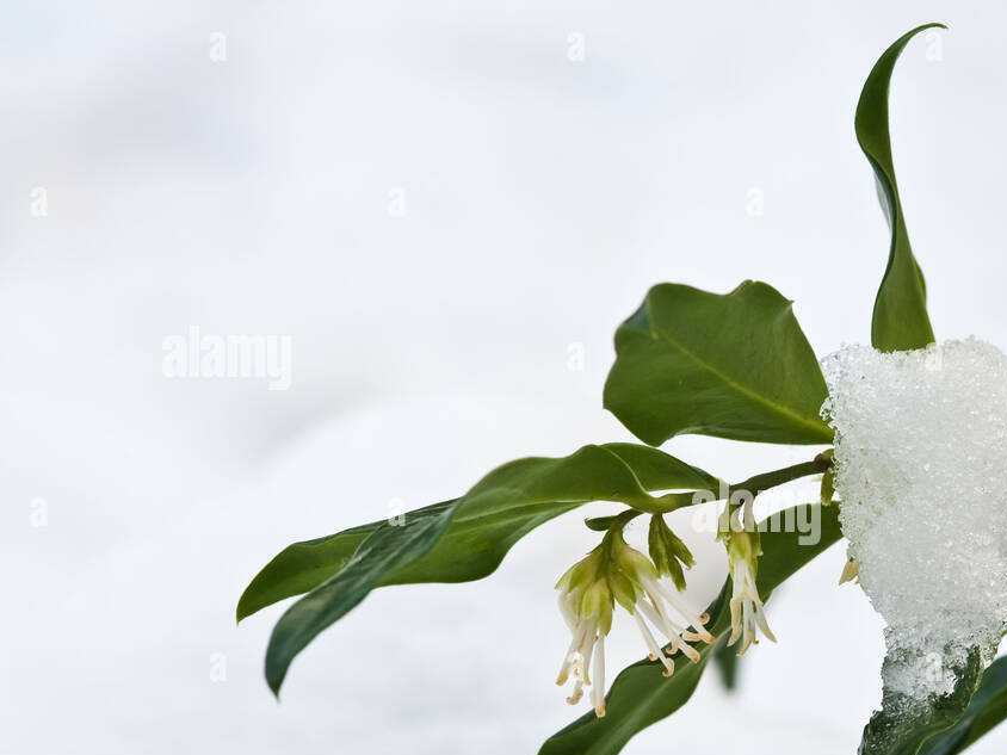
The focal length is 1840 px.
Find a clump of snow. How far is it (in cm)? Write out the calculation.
Position in the image: (946, 493)
Opposite edges: (943, 692), (946, 341)
Span in the image = √((946 - 943)² + (692 - 341)²) = 351 px
Real span ≈ 3.9 cm
Depth = focal length × real span / span in the image = 1840 × 3.9 / 351 = 20.4 cm
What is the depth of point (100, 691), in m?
0.344
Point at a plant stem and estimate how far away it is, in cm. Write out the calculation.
Position in the image: (736, 488)
Opposite edges: (587, 526), (829, 464)
Span in the image = √((829 - 587)² + (526 - 464)²) = 250 px
Real span ≈ 2.7 cm
Depth = focal length × real span / span in the image = 1840 × 2.7 / 250 = 19.9 cm
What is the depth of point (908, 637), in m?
0.201
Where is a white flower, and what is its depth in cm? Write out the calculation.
Position in the image: (599, 607)
Opposite edges: (572, 703), (649, 559)
Span in the image = √((649 - 572)² + (703 - 559)²) = 163 px
Real span ≈ 1.8 cm
Depth = focal length × real span / span in the image = 1840 × 1.8 / 163 = 20.3 cm
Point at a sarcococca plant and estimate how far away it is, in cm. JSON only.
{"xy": [956, 620], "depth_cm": 20.1}
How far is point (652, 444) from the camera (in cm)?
20.0
